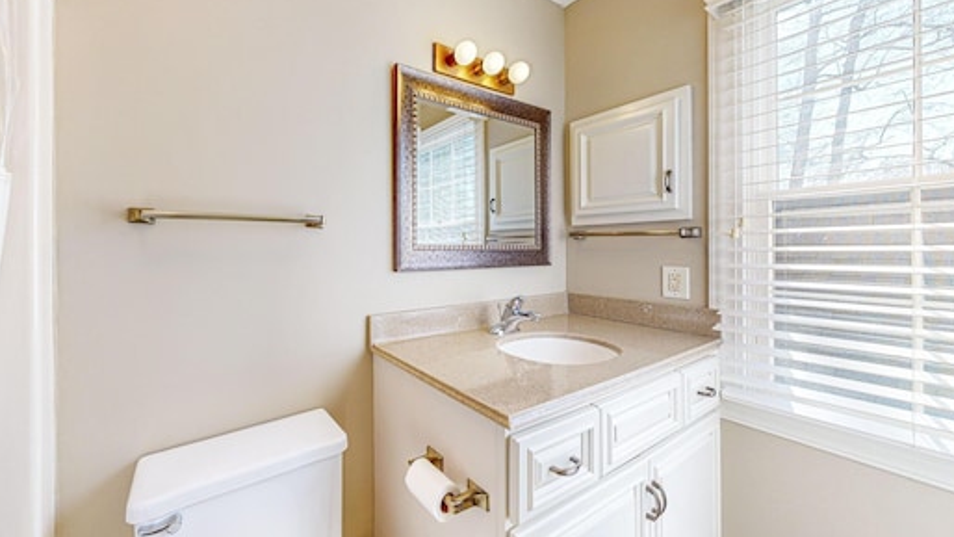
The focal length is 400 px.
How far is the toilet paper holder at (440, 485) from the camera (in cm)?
85.6
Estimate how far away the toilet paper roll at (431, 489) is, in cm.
87.8
